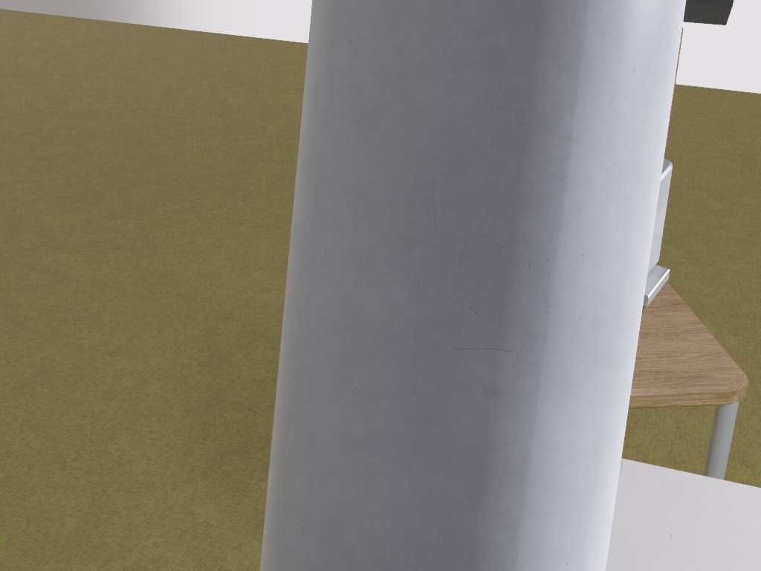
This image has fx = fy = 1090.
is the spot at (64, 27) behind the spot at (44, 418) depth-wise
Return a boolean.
True

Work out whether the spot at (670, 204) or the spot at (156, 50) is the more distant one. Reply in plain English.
That's the spot at (156, 50).

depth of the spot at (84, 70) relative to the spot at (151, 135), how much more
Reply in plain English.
About 79 centimeters further away.

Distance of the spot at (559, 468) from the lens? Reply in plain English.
Estimated at 23 centimeters.

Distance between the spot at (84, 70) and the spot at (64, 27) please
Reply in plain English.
It's about 88 centimeters.

